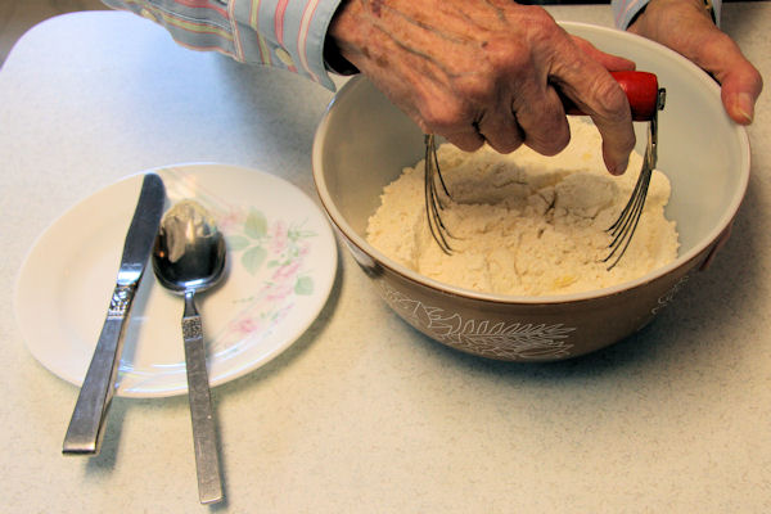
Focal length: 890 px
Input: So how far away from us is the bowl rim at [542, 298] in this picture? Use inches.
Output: 18.1 inches
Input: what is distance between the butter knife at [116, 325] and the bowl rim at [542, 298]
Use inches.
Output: 10.6 inches
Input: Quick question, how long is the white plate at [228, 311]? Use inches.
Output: 8.6 inches
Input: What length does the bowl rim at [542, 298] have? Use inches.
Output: 9.2 inches
